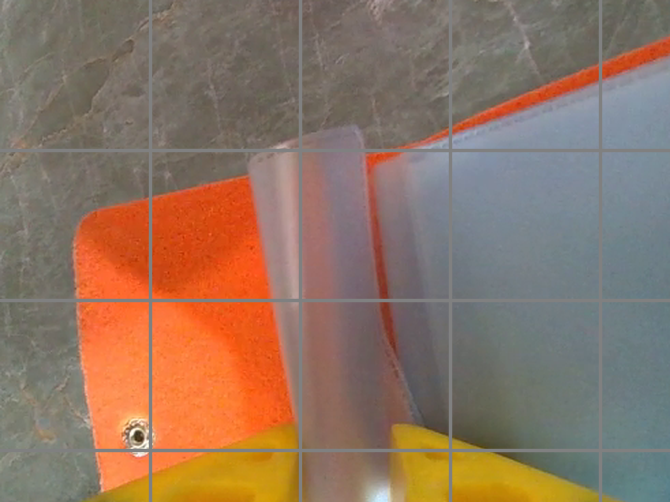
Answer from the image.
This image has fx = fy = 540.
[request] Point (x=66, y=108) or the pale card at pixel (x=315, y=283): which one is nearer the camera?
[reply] the pale card at pixel (x=315, y=283)
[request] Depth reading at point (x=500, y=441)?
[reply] 3.4 inches
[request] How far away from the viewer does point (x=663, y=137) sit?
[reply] 2.9 inches
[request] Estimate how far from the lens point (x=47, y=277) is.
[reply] 7.2 inches
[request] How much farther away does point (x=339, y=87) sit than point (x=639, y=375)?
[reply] 1.7 inches
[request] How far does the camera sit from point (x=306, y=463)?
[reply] 3.3 inches
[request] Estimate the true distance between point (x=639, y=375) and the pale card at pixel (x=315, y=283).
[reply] 1.9 inches
